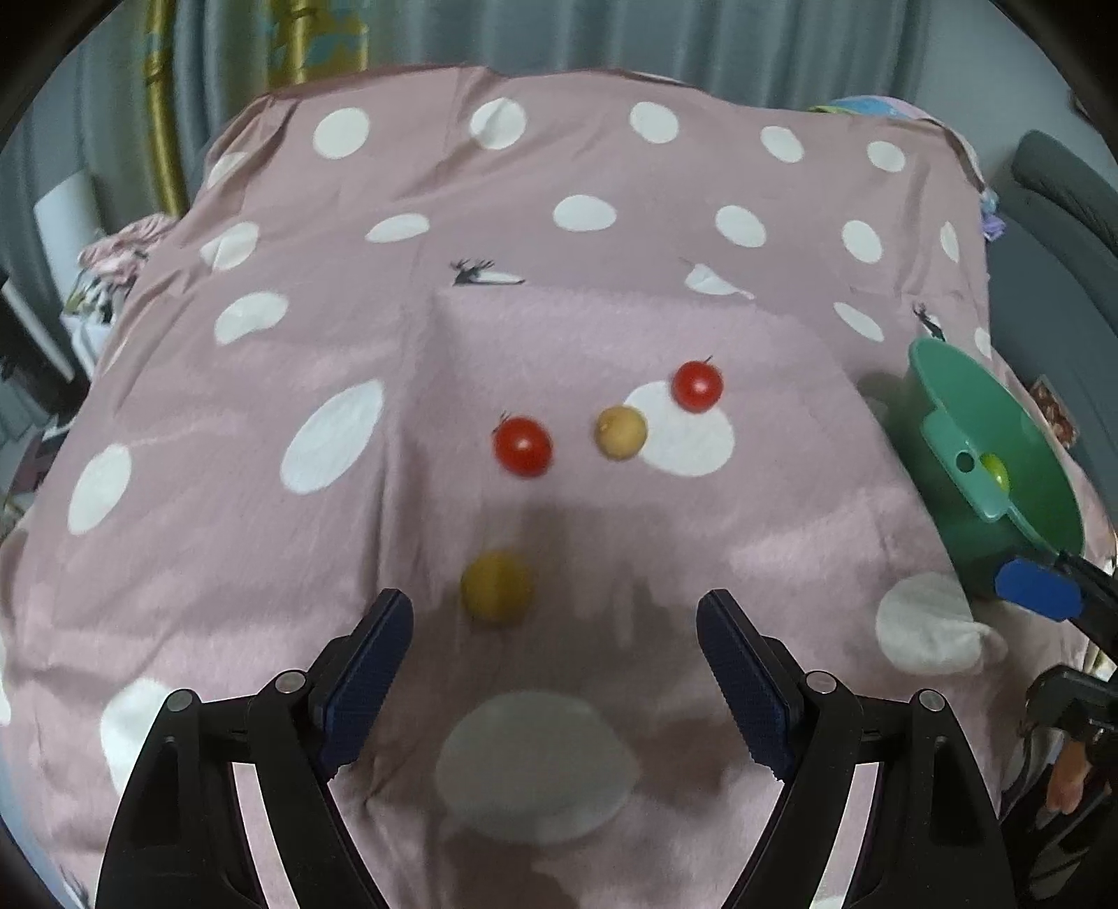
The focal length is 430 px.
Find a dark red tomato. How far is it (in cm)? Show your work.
Location: (522, 443)
Opposite edges: (523, 416), (523, 476)
Span in pixels = 476 − 416 = 60 px
Actual span ≈ 2.8 cm
Depth = focal length × actual span / span in pixels = 430 × 2.8 / 60 = 20.1 cm
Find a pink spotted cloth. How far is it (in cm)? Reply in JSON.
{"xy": [277, 449], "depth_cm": 19.9}
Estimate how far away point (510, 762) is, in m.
0.121
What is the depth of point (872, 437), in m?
0.210
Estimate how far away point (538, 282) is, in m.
0.326
